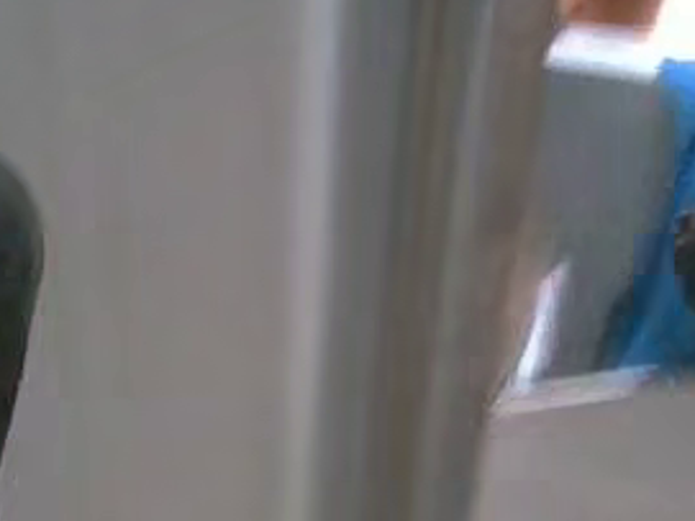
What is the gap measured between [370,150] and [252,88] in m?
0.029

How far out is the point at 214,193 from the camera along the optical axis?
0.219 m

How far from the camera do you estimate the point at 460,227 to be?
22.4 cm

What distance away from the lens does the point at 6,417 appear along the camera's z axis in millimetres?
88

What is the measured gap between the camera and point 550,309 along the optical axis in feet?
2.693

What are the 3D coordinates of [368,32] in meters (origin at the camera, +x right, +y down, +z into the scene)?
(0.004, -0.045, 0.200)

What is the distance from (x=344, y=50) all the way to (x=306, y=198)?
36 millimetres

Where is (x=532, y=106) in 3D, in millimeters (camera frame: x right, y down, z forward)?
(39, -32, 217)

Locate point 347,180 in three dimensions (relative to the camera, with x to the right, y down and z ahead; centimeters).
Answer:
(0.0, -1.7, 22.0)

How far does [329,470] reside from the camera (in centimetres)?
26.4

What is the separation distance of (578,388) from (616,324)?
0.200 feet

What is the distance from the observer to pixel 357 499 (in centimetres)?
27.0

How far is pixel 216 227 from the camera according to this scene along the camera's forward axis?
0.226 m

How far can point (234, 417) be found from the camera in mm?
254

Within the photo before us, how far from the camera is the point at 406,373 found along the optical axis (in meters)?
0.246
